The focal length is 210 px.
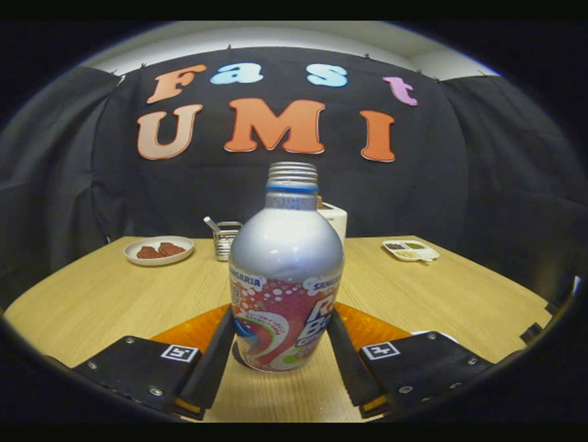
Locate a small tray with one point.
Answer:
(410, 249)

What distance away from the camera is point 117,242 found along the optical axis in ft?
1.916

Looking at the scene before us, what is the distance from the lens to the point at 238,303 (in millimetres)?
107

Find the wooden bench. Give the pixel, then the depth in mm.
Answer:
[111, 294], 279 mm

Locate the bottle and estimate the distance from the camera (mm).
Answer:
(286, 274), 93 mm

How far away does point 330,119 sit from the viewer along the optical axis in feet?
2.282

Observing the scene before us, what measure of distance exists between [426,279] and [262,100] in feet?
2.697

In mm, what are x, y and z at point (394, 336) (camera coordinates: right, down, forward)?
(55, 68, 88)

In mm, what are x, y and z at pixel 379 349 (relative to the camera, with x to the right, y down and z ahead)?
(39, 62, 71)

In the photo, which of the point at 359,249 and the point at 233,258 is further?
the point at 359,249

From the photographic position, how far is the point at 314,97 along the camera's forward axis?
67.2 centimetres

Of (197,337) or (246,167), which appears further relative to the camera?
(246,167)

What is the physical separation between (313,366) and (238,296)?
0.177 metres

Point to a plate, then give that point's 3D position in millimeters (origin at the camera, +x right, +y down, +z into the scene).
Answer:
(158, 250), at (-365, 89, 495)

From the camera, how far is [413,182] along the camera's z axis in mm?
756

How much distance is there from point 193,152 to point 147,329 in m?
0.714

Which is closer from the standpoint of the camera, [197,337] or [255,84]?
[197,337]

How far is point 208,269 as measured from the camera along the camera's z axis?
449 millimetres

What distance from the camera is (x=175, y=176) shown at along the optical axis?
73.7 centimetres

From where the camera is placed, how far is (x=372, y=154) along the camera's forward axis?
0.729 metres

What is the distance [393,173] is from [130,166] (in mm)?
1095
